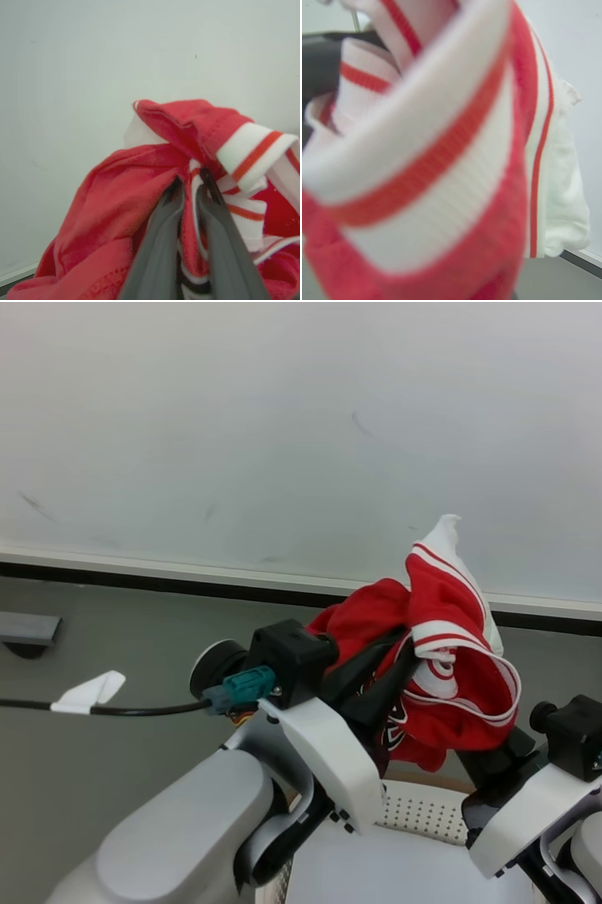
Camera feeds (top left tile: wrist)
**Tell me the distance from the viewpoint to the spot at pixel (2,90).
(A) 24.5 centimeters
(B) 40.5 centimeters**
(B)

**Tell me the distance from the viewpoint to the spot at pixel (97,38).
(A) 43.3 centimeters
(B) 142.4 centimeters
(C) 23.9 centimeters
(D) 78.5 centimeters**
(A)

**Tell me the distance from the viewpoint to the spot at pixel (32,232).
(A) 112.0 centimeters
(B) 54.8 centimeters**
(B)

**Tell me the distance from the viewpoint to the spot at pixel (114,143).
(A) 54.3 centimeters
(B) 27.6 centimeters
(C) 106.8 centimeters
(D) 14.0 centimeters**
(A)

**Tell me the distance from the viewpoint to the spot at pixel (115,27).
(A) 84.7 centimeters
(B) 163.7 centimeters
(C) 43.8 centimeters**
(C)

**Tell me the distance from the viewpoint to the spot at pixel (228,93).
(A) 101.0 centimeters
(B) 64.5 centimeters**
(B)

